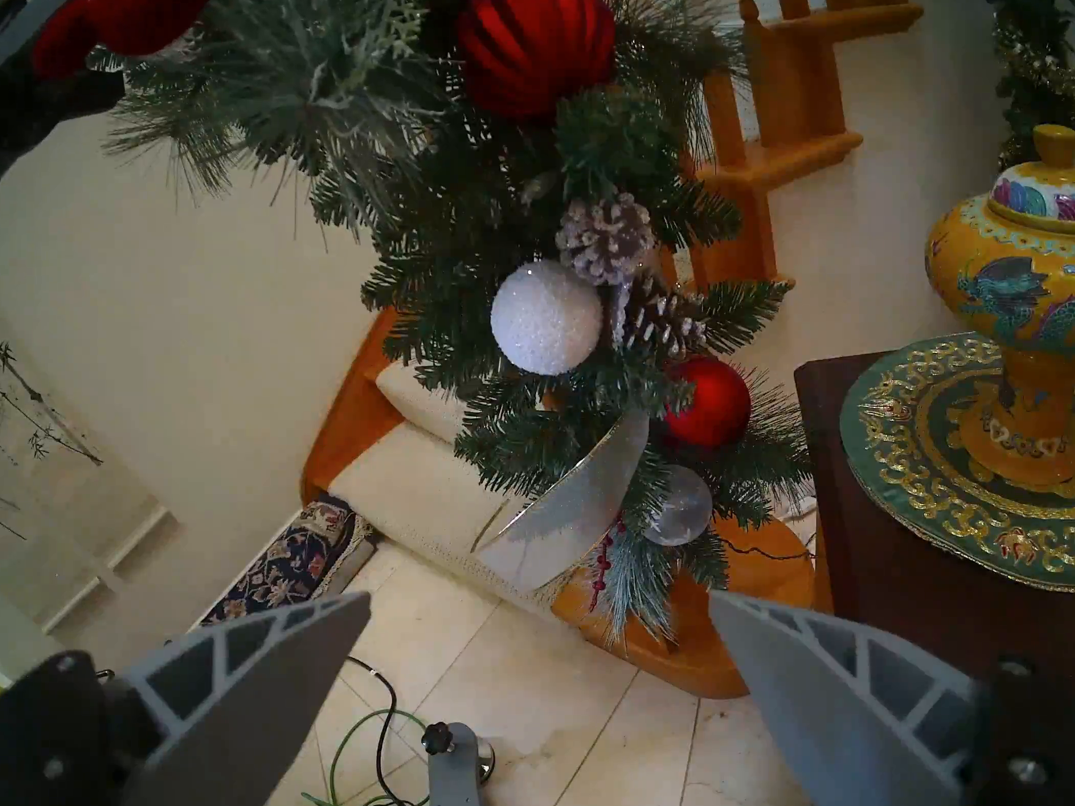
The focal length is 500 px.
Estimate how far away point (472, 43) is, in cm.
19.4
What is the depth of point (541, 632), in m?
1.14
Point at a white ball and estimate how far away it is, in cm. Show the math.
Location: (545, 319)
Edges: (499, 287), (591, 351)
Span in pixels = √((591 − 499)² + (351 − 287)²) = 112 px
Physical span ≈ 6.6 cm
Distance = focal length × physical span / span in pixels = 500 × 6.6 / 112 = 29.5 cm
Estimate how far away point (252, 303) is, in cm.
136.9
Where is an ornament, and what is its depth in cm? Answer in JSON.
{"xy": [536, 34], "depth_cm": 18.7}
